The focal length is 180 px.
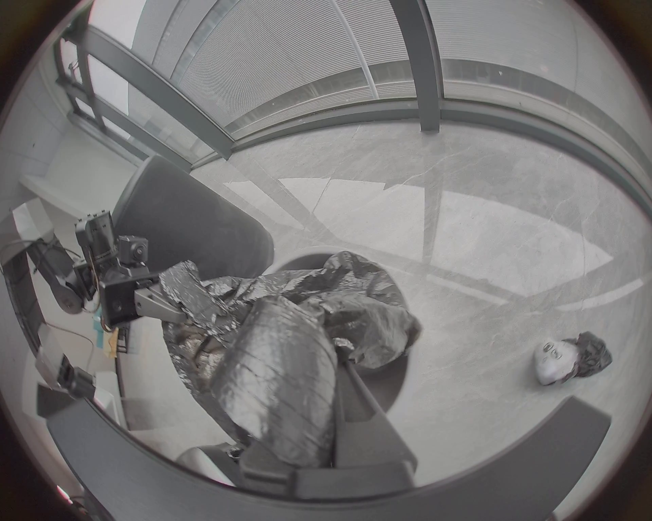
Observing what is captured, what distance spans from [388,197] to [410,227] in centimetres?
11.2

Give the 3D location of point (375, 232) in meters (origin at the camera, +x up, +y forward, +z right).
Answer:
(0.074, 0.435, 0.127)

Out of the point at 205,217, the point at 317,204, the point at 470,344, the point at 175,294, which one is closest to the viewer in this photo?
the point at 175,294

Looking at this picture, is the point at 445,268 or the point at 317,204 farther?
the point at 317,204

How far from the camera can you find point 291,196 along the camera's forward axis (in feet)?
2.11

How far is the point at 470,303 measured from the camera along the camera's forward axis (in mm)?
293

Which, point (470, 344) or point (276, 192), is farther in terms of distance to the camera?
point (276, 192)

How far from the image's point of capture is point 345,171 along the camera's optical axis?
557mm

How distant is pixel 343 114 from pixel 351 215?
1.703ft

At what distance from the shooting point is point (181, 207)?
300 mm

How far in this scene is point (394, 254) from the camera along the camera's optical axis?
1.292ft

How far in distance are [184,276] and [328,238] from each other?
39.6 centimetres

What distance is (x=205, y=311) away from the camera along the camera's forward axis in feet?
0.43

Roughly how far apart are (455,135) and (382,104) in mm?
319

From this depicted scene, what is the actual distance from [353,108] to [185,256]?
2.710 feet

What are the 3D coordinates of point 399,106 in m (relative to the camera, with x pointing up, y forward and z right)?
(0.575, 0.489, 0.274)

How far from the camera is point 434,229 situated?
0.36 m

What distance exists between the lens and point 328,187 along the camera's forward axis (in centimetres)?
56.7

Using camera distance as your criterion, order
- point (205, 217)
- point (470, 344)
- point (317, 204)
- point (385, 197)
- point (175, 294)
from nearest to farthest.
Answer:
1. point (175, 294)
2. point (470, 344)
3. point (205, 217)
4. point (385, 197)
5. point (317, 204)

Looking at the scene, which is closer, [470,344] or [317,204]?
[470,344]

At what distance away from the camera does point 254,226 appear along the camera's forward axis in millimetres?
515

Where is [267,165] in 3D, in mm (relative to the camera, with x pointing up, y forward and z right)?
(511, 835, -308)

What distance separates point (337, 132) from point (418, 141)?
0.36 m
